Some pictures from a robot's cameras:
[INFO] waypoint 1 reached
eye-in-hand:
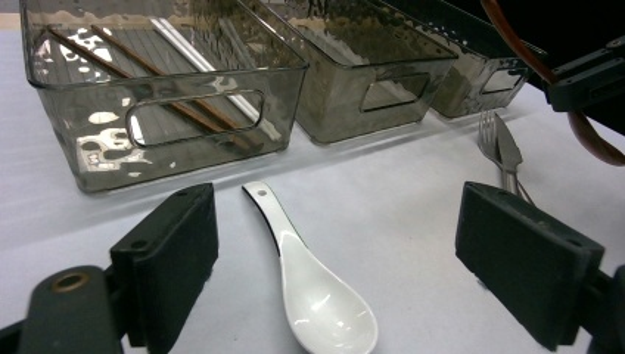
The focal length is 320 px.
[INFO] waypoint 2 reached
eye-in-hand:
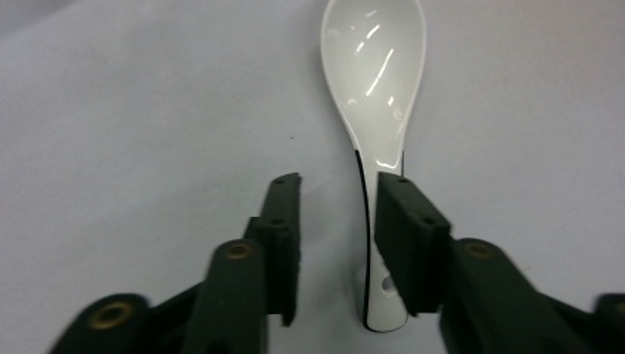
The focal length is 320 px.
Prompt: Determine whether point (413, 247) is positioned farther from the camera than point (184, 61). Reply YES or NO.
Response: NO

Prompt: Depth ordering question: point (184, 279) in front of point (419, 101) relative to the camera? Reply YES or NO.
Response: YES

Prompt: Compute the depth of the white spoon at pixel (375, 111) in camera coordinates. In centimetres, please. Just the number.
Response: 13.6

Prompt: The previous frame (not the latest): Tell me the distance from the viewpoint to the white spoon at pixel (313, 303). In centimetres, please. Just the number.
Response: 17.6

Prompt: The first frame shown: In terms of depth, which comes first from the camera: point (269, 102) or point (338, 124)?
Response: point (269, 102)

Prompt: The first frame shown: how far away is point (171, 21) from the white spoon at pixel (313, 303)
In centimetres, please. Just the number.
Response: 37.3

